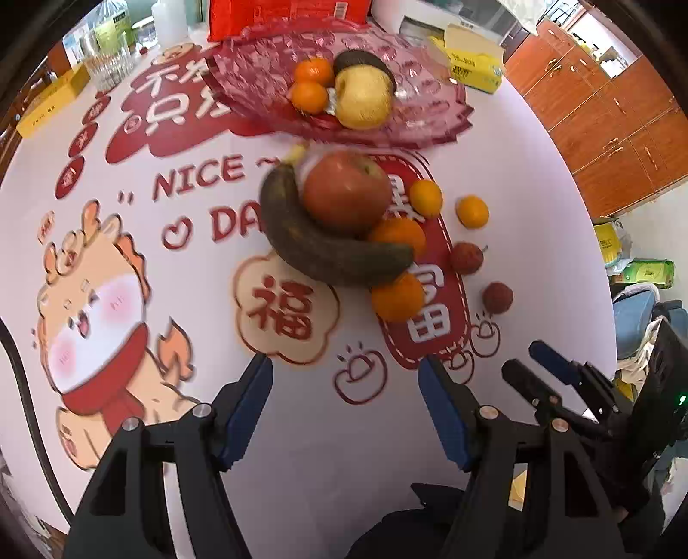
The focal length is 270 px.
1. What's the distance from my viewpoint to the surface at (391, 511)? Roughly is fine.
0.18 m
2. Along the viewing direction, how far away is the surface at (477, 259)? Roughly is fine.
0.21 m
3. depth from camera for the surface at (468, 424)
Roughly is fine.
0.07 m
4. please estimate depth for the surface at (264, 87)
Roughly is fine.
0.22 m
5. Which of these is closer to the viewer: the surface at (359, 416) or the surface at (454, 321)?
the surface at (359, 416)
